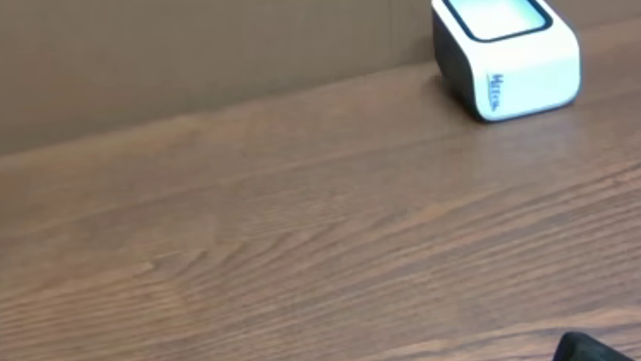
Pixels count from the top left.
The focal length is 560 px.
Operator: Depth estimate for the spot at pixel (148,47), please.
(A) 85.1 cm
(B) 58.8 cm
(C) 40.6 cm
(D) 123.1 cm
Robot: (B) 58.8 cm
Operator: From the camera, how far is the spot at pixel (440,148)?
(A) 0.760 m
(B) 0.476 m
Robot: (B) 0.476 m
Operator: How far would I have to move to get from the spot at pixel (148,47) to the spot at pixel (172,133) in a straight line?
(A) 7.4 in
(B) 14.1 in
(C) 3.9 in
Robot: (C) 3.9 in
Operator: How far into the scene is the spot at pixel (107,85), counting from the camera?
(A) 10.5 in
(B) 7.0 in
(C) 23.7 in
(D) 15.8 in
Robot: (C) 23.7 in
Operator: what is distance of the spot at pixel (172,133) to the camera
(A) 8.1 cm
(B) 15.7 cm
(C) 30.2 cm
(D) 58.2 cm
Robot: (D) 58.2 cm
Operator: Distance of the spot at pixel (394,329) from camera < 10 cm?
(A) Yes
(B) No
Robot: (B) No
